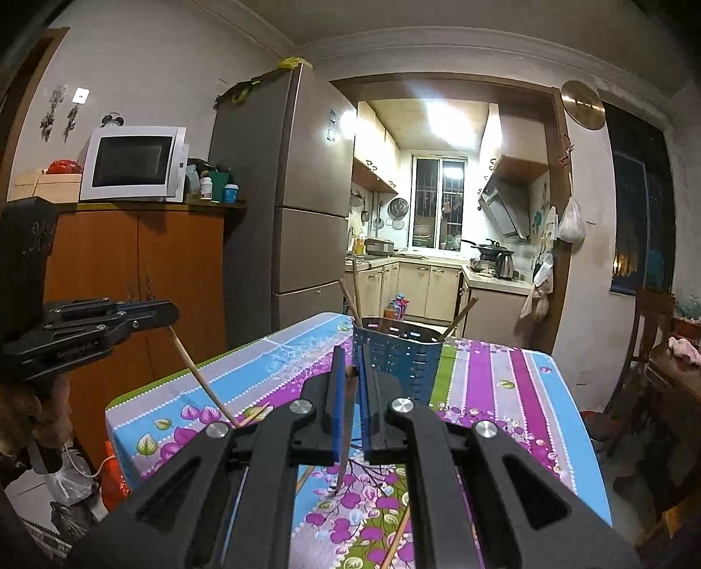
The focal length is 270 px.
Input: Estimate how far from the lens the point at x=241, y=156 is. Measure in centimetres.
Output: 108.2
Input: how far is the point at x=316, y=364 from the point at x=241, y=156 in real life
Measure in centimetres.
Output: 104.2
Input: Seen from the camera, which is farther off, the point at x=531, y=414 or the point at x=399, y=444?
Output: point at x=531, y=414
